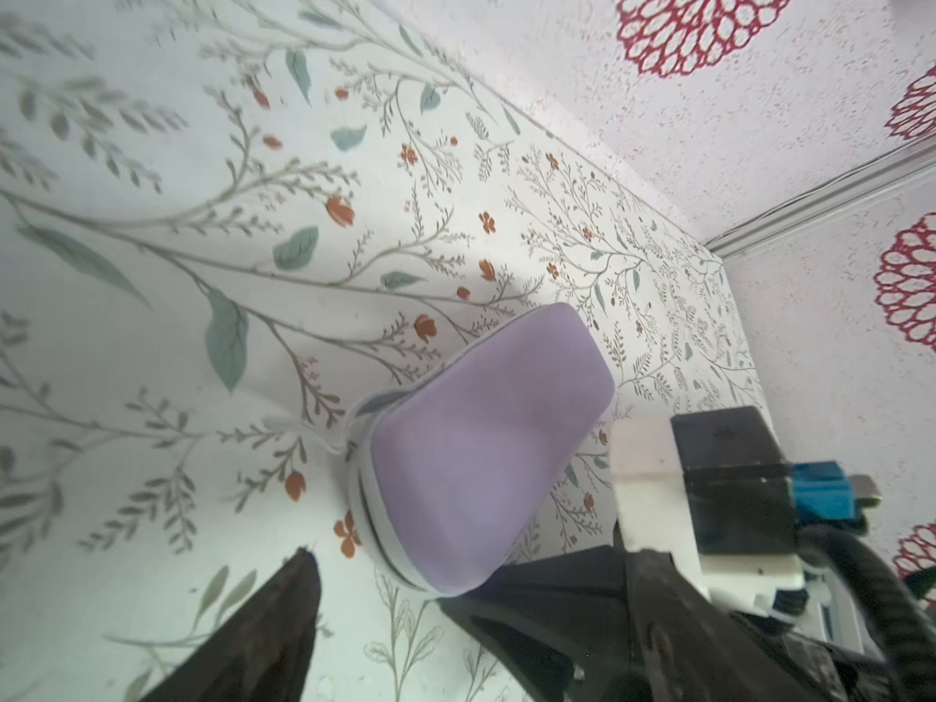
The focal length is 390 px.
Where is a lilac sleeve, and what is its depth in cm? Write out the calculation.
Pixel: (485, 449)
Endpoints: (438, 370), (525, 526)
Size in pixels = sqrt((525 - 438)^2 + (526 - 370)^2) = 179 px
Physical size ≈ 7.1 cm
Distance from the camera = focal length * physical size / size in pixels = 390 * 7.1 / 179 = 15.5 cm
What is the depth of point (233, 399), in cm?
14.6
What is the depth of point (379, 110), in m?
0.236
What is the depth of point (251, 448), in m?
0.145
